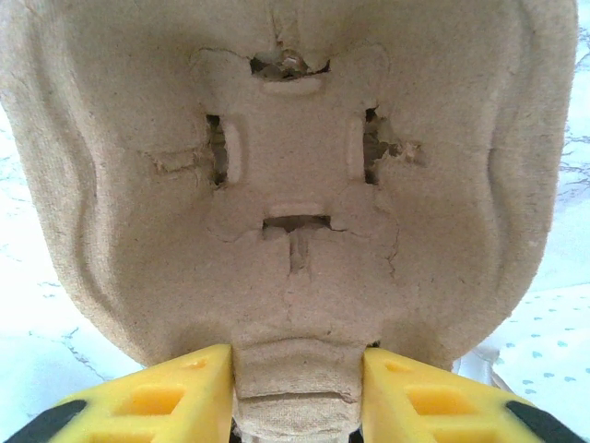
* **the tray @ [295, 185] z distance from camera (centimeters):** 11.6
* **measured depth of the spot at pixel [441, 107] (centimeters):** 8.6
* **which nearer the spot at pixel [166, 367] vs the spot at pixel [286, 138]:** spot at pixel [166, 367]
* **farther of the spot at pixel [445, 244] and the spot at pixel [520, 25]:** spot at pixel [445, 244]
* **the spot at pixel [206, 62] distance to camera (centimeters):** 10.2
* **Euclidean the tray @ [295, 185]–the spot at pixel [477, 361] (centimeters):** 17.4
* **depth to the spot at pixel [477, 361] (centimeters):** 21.5
